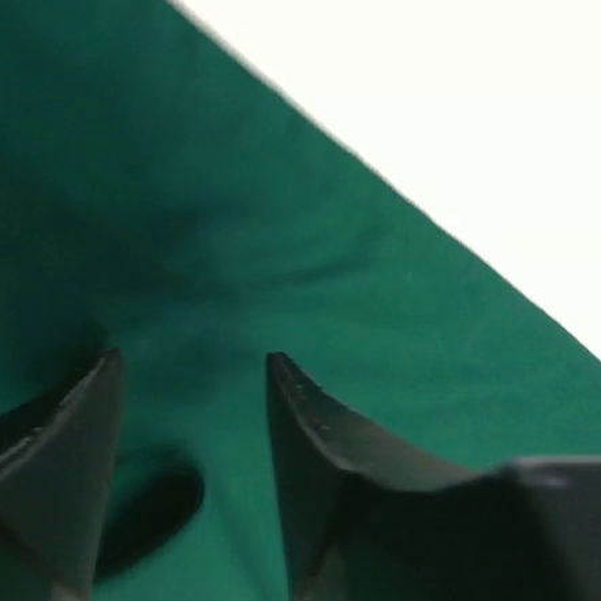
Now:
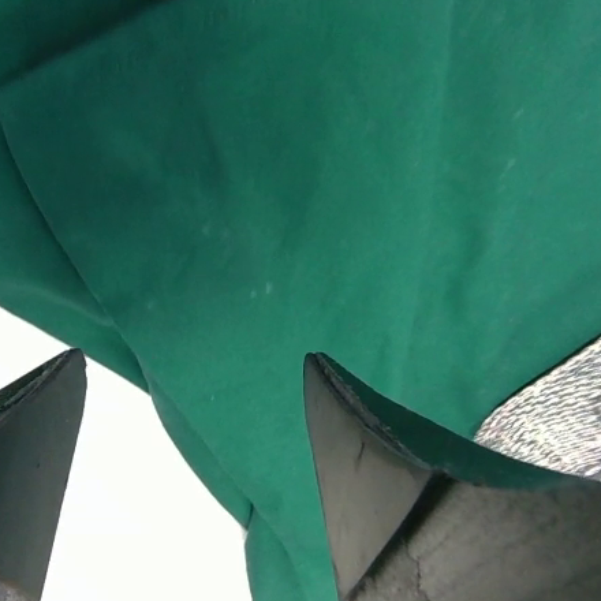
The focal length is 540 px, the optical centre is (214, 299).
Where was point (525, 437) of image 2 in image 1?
out of view
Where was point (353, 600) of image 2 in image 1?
on the gripper
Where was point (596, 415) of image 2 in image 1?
out of view
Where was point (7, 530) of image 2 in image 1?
on the gripper
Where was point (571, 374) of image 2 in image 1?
out of view
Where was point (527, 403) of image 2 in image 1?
out of view
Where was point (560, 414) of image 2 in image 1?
out of view
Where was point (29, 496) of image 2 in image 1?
on the gripper
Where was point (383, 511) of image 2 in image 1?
on the gripper
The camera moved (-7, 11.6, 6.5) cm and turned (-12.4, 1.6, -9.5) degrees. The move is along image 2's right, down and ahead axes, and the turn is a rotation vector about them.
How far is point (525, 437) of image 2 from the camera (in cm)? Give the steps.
Same point in image 1: out of view, so can't triangulate
Estimated depth ≈ 37.2 cm
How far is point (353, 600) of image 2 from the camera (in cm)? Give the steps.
Same point in image 1: it moves with the camera, so can't triangulate
Estimated depth ≈ 9.9 cm
